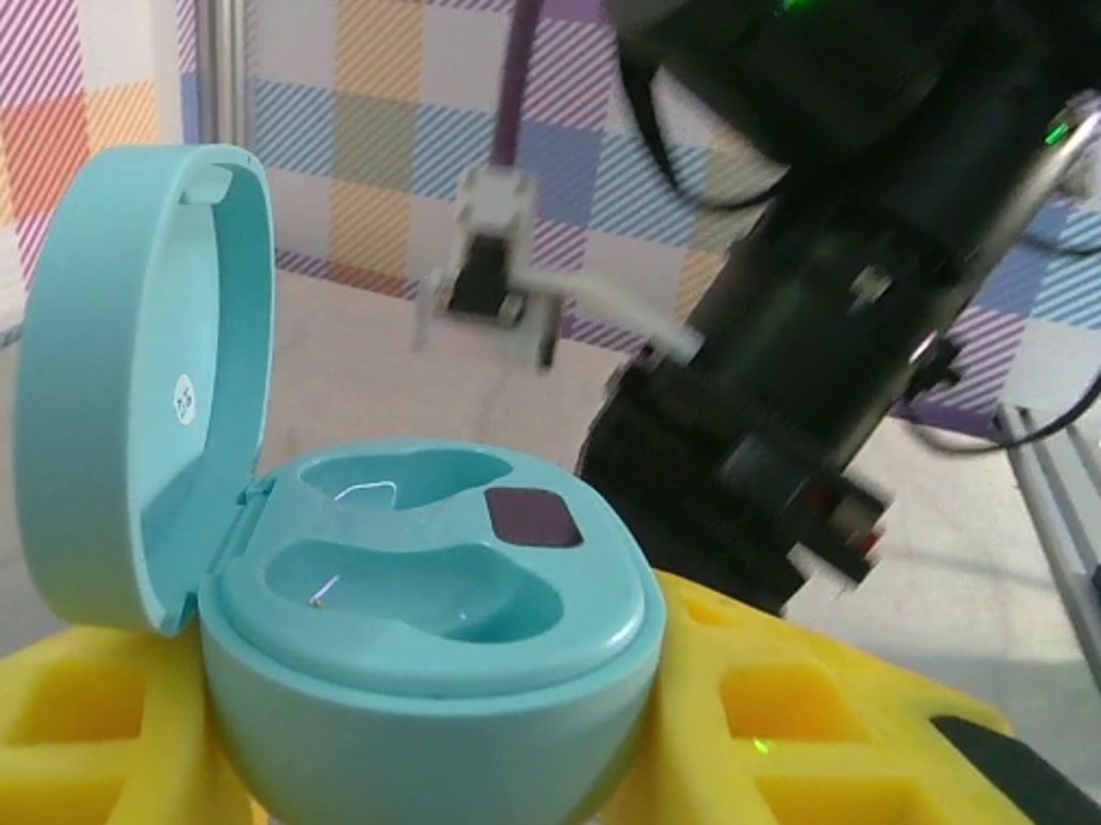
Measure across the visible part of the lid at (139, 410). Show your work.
Physical size ≈ 3.4 cm
Opposite edges: (117, 625), (167, 147)
Size in pixels = √((167 − 117)² + (625 − 147)²) = 481 px
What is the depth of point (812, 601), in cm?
45.5
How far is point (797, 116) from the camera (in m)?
0.189
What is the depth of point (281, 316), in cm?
73.0
